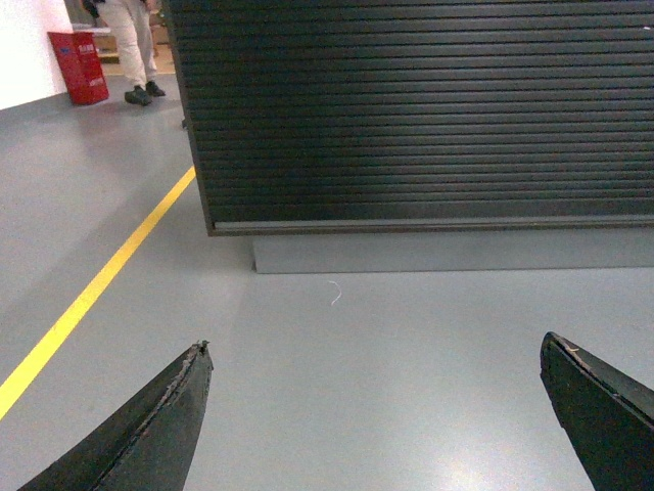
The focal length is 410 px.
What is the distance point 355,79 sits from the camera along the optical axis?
841 mm

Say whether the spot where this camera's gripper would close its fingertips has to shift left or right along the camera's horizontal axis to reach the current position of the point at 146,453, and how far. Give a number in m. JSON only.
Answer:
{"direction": "left", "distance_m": 0.043}

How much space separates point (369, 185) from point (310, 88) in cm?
25.0

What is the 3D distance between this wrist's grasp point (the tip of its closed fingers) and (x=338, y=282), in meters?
1.01

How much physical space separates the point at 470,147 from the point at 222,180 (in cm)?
57.0

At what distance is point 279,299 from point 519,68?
0.75 meters

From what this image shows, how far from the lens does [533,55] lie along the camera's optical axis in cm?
81.6

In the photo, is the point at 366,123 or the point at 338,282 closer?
the point at 366,123

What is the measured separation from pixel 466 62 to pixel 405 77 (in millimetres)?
125

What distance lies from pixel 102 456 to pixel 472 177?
3.178ft

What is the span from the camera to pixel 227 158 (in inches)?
36.69

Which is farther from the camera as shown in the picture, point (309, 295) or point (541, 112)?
point (309, 295)

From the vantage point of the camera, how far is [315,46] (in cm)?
81.0

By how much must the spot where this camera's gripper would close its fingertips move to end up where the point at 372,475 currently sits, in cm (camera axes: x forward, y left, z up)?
(55.9, -5.0, -33.6)

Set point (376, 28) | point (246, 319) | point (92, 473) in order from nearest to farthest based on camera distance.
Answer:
point (92, 473)
point (376, 28)
point (246, 319)

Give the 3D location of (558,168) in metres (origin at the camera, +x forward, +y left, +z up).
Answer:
(0.931, -0.507, 0.195)

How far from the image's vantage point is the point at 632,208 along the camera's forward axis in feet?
3.21

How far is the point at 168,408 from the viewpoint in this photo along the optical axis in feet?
0.26

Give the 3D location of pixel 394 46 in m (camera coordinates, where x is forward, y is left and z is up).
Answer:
(0.809, -0.117, 0.409)

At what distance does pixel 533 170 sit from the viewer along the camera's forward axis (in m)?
0.94

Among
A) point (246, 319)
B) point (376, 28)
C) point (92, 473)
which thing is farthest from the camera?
point (246, 319)

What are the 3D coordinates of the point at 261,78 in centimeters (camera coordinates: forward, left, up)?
(84.2, 15.3, 36.0)

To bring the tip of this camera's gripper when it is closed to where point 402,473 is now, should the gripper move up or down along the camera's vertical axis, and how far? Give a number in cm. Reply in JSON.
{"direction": "down", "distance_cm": 33.4}

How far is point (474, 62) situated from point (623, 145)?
15.57 inches

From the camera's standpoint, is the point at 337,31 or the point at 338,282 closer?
the point at 337,31

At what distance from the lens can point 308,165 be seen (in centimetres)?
93.5

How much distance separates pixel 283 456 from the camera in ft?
2.26
